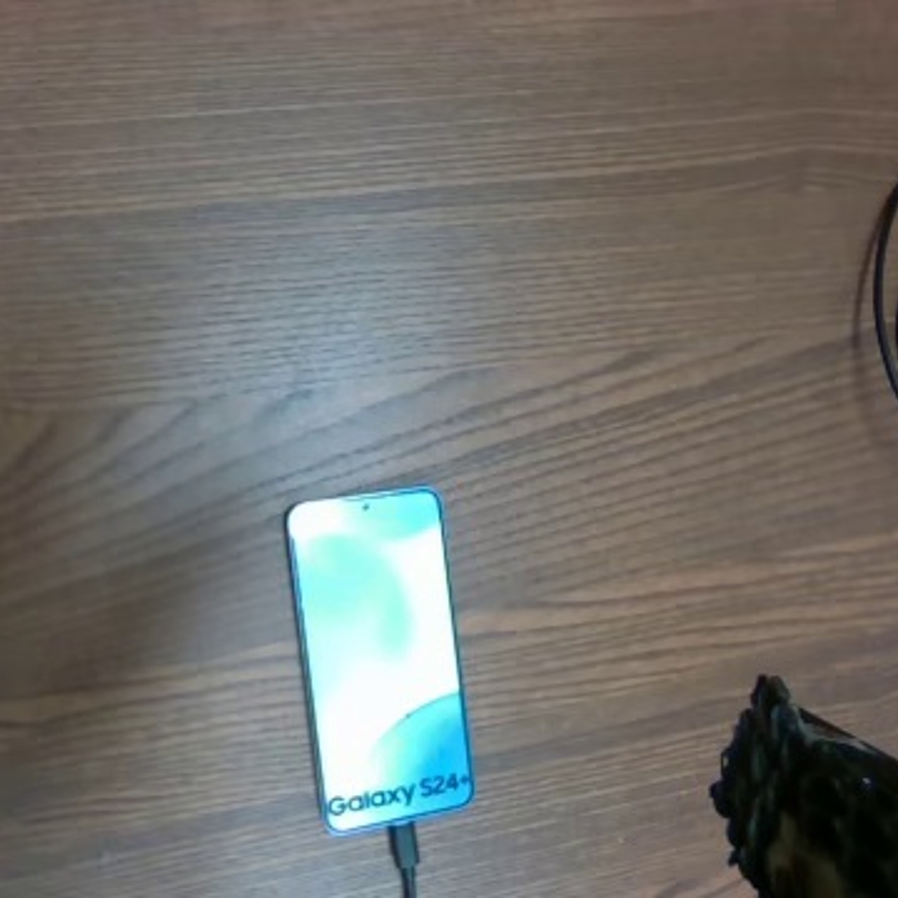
the phone located at x=392, y=757 horizontal side vs hand: Right.
the phone located at x=392, y=757 approach-axis distance ahead of gripper: 21.4cm.
EE-frame vertical error the phone located at x=392, y=757: Down by 23.1cm.
